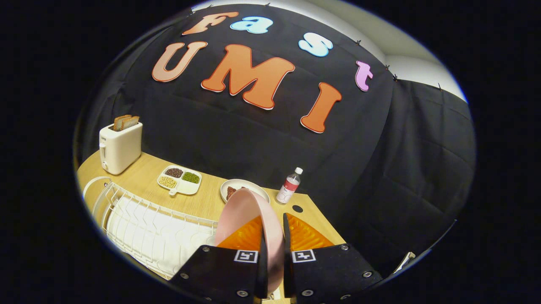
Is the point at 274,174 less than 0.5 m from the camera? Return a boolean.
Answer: false
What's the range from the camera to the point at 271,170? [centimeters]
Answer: 68.2 cm
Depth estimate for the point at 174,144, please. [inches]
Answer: 20.8 in
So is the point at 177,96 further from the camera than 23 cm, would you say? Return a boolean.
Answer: true
